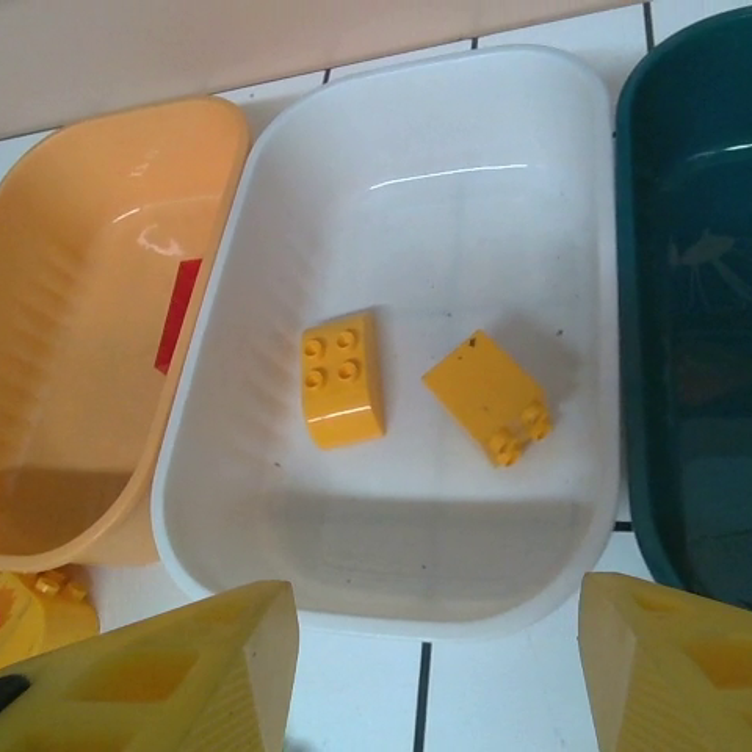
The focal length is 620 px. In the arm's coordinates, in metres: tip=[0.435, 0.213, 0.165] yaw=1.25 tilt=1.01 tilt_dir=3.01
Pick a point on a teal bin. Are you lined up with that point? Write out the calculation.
Teal bin: at (735, 439)
Where the gripper would land if lowered straight down: (556, 679)
Offset right in the picture ≈ 0.077 m
Offset up in the picture ≈ 0.079 m
Picture right, in the arm's axes = (cos(yaw), sin(yaw)) = (cos(1.25), sin(1.25)) = (0.315, 0.949)
Picture up, in the arm's axes = (-sin(yaw), cos(yaw)) = (-0.949, 0.315)
Move = offset right * picture right + offset up * picture up = 0.077 * (0.315, 0.949) + 0.079 * (-0.949, 0.315) = (-0.051, 0.098) m
Goal = tip + move = (0.435, 0.213) + (-0.051, 0.098) = (0.384, 0.311) m
Length of the move = sqrt((-0.051)^2 + 0.098^2) = 0.110 m
Lined up (within 0.02 m)? 0.110 >= 0.02, so no
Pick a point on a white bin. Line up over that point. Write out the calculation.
White bin: at (437, 541)
Where the gripper would land if lowered straight down: (556, 679)
Offset right in the picture ≈ -0.040 m
Offset up in the picture ≈ 0.052 m
Picture right, in the arm's axes = (cos(yaw), sin(yaw)) = (cos(1.25), sin(1.25)) = (0.315, 0.949)
Picture up, in the arm's axes = (-sin(yaw), cos(yaw)) = (-0.949, 0.315)
Move = offset right * picture right + offset up * picture up = -0.040 * (0.315, 0.949) + 0.052 * (-0.949, 0.315) = (-0.062, -0.022) m
Goal = tip + move = (0.435, 0.213) + (-0.062, -0.022) = (0.373, 0.191) m
Length of the move = sqrt((-0.062)^2 + (-0.022)^2) = 0.066 m
Lined up already (within 0.02 m)? 0.066 >= 0.02, so no
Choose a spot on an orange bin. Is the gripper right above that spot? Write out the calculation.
Orange bin: at (46, 392)
Where the gripper would land if lowered straight down: (556, 679)
Offset right in the picture ≈ -0.267 m
Offset up in the picture ≈ 0.155 m
Picture right, in the arm's axes = (cos(yaw), sin(yaw)) = (cos(1.25), sin(1.25)) = (0.315, 0.949)
Picture up, in the arm's axes = (-sin(yaw), cos(yaw)) = (-0.949, 0.315)
Move = offset right * picture right + offset up * picture up = -0.267 * (0.315, 0.949) + 0.155 * (-0.949, 0.315) = (-0.231, -0.205) m
Goal = tip + move = (0.435, 0.213) + (-0.231, -0.205) = (0.204, 0.008) m
Length of the move = sqrt((-0.231)^2 + (-0.205)^2) = 0.309 m
Lined up (within 0.02 m)? 0.309 >= 0.02, so no
